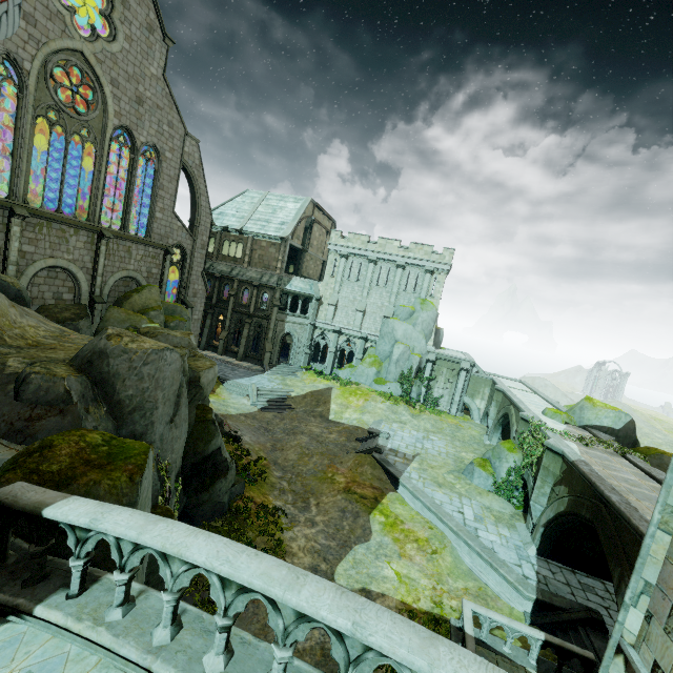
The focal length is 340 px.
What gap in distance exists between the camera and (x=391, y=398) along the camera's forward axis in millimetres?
32750

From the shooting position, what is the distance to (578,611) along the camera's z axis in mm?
12391

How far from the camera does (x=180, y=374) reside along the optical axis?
11.3 meters

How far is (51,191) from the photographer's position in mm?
27906

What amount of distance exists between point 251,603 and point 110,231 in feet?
76.8

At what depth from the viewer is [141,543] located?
3.56 meters

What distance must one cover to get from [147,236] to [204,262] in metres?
6.76

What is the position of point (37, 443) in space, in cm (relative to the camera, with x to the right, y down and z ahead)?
(-568, 203, 639)

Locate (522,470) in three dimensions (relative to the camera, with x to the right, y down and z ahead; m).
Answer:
(10.57, 7.63, 19.16)

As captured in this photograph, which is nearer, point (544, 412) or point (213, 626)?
point (213, 626)

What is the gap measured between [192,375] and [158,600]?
9528 mm

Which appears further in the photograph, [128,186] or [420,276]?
[420,276]

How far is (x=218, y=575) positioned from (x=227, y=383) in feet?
93.6

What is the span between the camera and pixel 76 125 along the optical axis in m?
20.0

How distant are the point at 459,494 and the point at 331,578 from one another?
31.1ft

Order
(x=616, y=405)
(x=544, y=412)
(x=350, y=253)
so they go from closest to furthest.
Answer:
(x=544, y=412)
(x=350, y=253)
(x=616, y=405)

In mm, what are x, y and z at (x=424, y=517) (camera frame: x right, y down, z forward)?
(4628, 9560, 17734)

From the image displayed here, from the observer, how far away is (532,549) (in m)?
15.6

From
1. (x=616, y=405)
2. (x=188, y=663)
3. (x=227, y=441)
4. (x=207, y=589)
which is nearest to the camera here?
(x=188, y=663)

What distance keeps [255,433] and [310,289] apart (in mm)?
19784

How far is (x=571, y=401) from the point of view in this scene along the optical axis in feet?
254

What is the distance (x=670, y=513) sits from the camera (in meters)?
5.49

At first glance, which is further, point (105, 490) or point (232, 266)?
point (232, 266)
